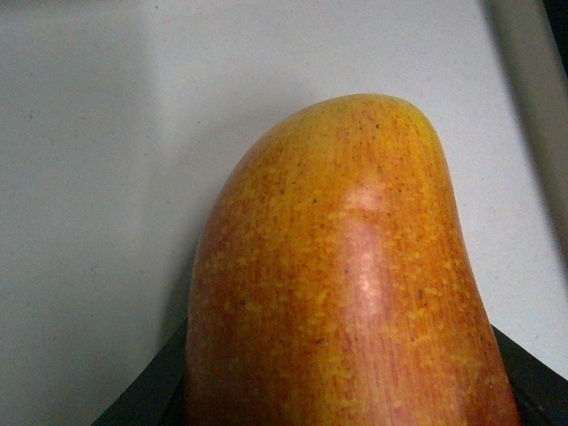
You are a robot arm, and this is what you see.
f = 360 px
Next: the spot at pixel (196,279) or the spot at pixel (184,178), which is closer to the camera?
the spot at pixel (196,279)
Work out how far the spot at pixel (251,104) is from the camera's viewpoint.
11.2 cm
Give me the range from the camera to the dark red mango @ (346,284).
5.5 cm
